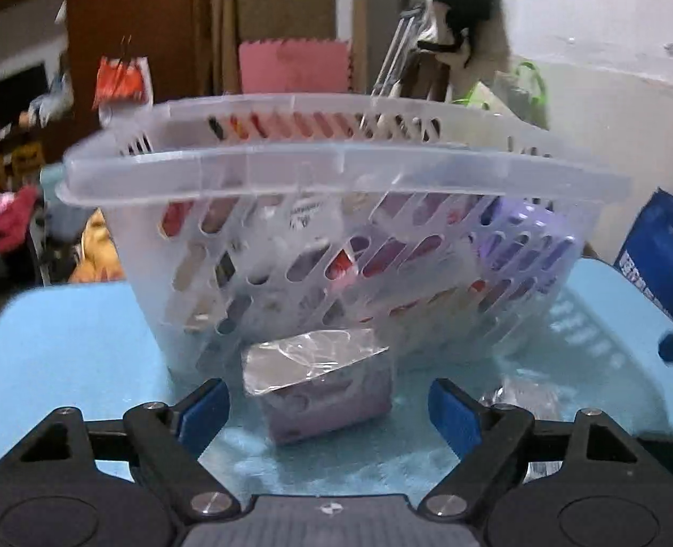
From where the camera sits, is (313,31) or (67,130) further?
(313,31)

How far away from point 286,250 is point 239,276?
0.023 metres

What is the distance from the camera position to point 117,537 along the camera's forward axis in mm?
43

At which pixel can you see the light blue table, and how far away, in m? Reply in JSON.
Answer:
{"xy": [72, 343], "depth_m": 0.216}

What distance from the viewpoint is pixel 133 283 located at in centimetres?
16.2

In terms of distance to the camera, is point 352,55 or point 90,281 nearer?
point 90,281

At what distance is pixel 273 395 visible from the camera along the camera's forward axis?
0.155 meters

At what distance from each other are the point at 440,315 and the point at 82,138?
2.414m

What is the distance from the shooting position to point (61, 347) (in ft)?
0.693

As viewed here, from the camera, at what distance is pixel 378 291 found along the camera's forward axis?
0.178 meters

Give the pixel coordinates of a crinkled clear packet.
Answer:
[520, 391]

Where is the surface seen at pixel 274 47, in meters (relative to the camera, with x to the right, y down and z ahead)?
(-0.382, -1.442, 2.215)

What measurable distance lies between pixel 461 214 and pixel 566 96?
0.917 meters

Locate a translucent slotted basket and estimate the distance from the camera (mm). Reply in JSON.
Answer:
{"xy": [344, 173], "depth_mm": 128}

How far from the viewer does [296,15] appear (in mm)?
2208

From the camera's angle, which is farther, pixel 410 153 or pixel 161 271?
pixel 161 271

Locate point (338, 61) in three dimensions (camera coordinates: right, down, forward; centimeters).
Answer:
(2.1, -139.7, 234.4)

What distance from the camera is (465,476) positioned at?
0.216 feet

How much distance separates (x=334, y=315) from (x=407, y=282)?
0.037 metres

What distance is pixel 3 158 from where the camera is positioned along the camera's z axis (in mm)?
1763
